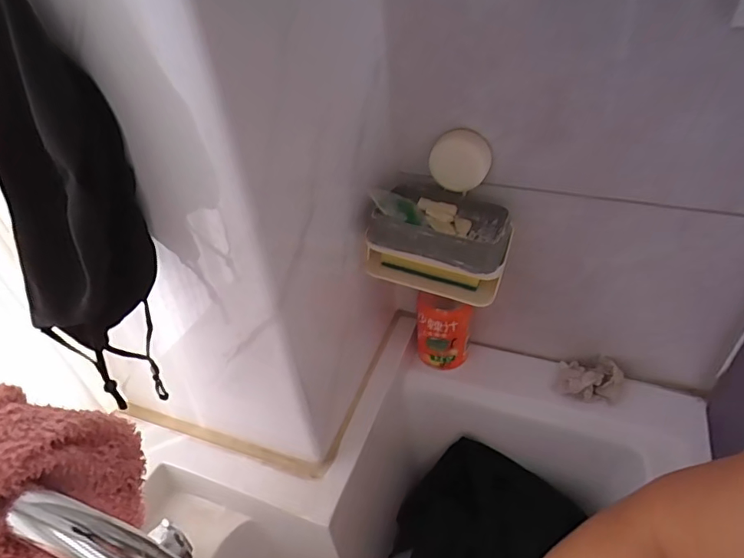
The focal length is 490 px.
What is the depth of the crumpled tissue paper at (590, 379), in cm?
55.7
